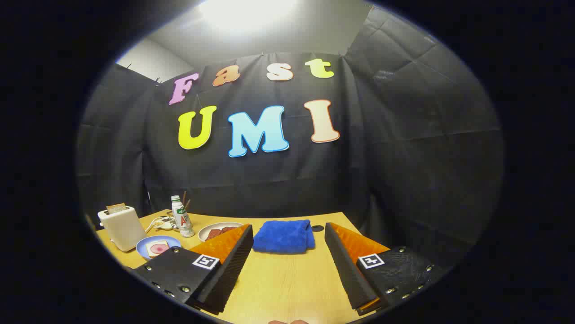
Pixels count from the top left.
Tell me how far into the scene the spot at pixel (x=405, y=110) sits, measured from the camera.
53.0 centimetres

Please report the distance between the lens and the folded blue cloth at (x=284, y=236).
40.0 centimetres

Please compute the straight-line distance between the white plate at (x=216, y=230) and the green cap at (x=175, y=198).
22.5 centimetres

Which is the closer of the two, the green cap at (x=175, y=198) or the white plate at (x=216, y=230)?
the green cap

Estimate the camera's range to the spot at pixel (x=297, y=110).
79.9 centimetres

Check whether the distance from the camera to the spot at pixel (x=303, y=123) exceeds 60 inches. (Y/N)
N

